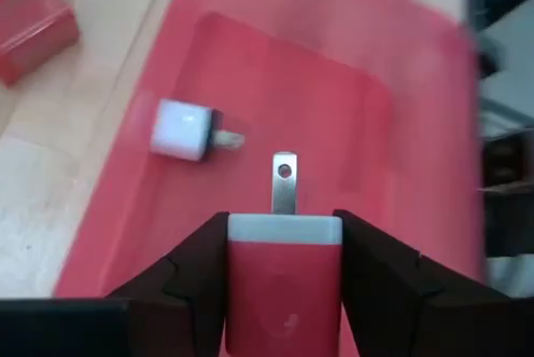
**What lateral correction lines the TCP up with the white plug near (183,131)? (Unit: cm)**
Left by 4.8 cm

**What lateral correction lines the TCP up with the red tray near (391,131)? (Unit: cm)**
Right by 9.8 cm

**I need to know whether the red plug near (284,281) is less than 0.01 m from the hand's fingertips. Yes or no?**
No

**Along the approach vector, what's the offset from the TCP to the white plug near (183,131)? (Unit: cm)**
About 9.1 cm

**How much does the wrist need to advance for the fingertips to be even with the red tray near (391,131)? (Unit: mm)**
About 170 mm

